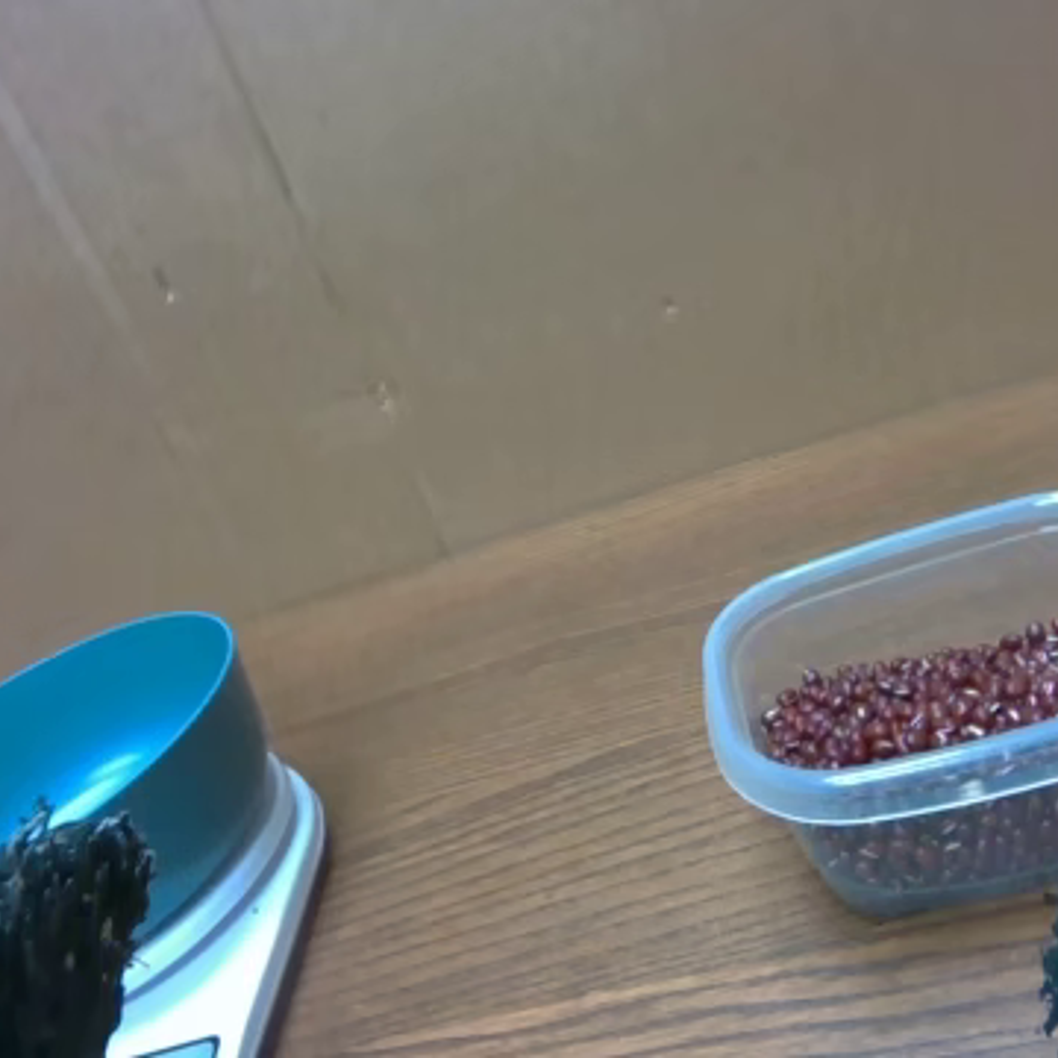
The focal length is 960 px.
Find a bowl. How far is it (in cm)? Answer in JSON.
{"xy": [956, 824], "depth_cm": 25.9}
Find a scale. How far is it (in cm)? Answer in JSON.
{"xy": [204, 980], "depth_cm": 33.8}
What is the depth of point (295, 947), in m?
0.37
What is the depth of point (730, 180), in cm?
55.8
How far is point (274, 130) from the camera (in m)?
0.55
